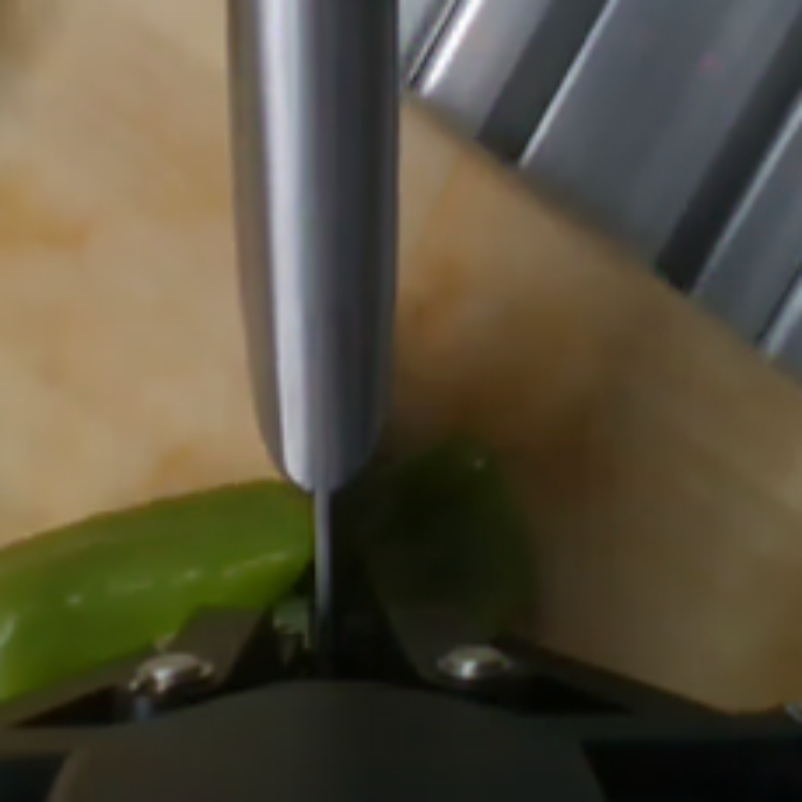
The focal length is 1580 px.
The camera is 28.8 centimeters above the countertop.
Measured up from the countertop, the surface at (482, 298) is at 1.8 centimeters.
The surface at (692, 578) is 1.7 centimeters above the countertop.
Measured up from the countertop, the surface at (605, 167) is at 0.0 centimeters.
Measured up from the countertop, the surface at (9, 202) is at 2.0 centimeters.
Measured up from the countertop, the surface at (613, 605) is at 1.7 centimeters.
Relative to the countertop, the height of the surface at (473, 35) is 0.0 centimeters.
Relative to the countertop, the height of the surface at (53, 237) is 2.0 centimeters.
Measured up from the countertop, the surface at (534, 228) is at 1.7 centimeters.
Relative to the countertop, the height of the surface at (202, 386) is 2.0 centimeters.
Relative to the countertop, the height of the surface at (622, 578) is 1.7 centimeters.
